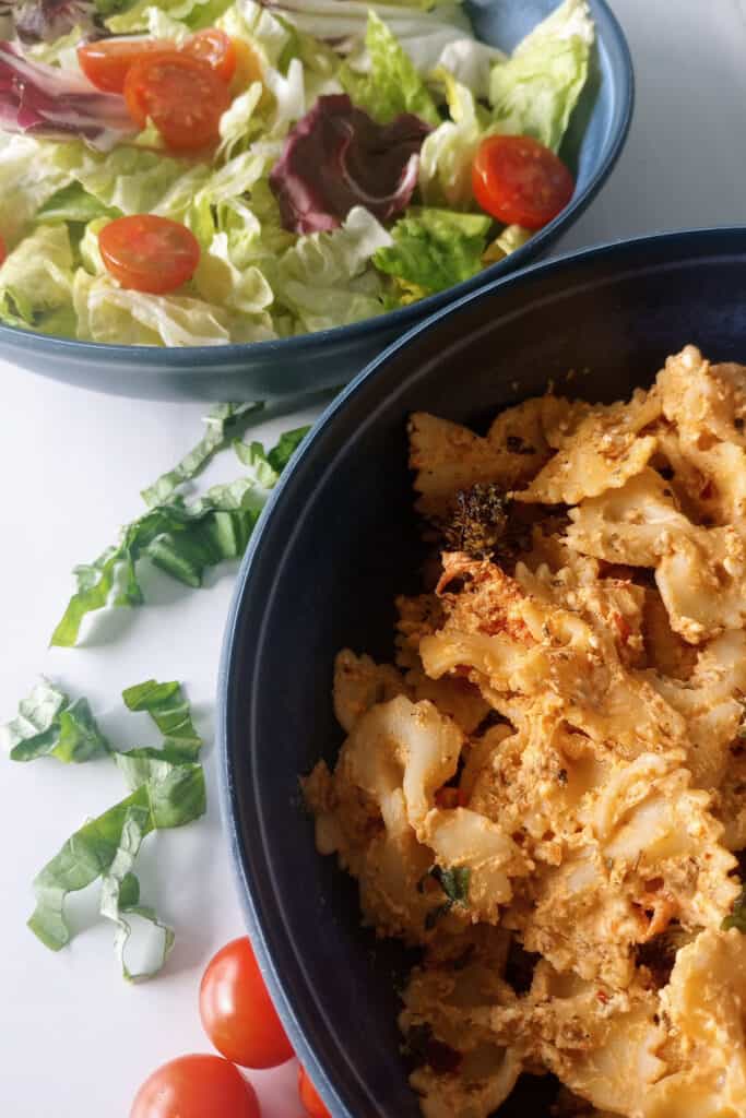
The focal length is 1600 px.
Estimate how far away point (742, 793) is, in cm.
34.4
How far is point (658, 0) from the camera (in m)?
0.530
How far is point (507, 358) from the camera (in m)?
0.383
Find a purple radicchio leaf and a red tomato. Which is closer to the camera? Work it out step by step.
Purple radicchio leaf: pixel (345, 166), depth ≈ 47.5 cm
Red tomato: pixel (241, 1010), depth ≈ 36.2 cm
Comparison: 36.2 < 47.5
Closer to the camera: red tomato
